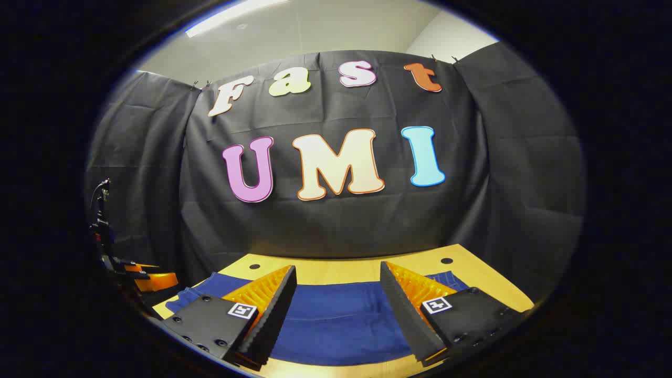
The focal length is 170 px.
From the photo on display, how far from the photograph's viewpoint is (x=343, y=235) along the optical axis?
2.363 ft

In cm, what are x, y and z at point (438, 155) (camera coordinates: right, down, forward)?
(47.3, -20.1, 66.3)

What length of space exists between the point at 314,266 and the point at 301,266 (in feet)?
0.202

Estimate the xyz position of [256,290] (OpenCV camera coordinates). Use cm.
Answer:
(-6.0, 8.2, 9.6)

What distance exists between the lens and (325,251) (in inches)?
29.14

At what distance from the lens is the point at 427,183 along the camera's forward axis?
2.205 feet

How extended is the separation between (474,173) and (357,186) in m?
0.627

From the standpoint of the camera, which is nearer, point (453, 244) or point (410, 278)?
point (410, 278)

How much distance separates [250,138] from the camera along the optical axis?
679mm

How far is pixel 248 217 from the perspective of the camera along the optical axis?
2.369 ft

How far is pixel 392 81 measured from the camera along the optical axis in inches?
26.53

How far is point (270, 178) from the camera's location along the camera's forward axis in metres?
0.685

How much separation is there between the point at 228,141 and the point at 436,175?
3.316 feet

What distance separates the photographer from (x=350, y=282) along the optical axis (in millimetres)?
545

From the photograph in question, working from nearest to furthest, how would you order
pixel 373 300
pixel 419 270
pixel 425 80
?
pixel 373 300 < pixel 419 270 < pixel 425 80

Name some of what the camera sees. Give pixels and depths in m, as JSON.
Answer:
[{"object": "jeans", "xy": [336, 315], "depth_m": 0.337}]

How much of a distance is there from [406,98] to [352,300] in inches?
39.17
